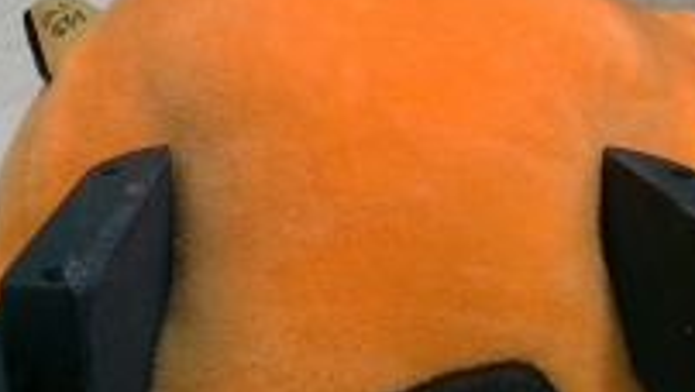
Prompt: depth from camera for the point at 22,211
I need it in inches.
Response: 3.6in

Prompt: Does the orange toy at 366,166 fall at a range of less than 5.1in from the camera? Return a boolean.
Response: true

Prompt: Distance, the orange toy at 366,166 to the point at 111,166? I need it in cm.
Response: 3.0cm

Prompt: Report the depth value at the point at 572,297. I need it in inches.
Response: 3.4in

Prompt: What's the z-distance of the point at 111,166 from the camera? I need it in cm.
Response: 8.6cm

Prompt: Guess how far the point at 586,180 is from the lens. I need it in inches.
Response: 3.6in

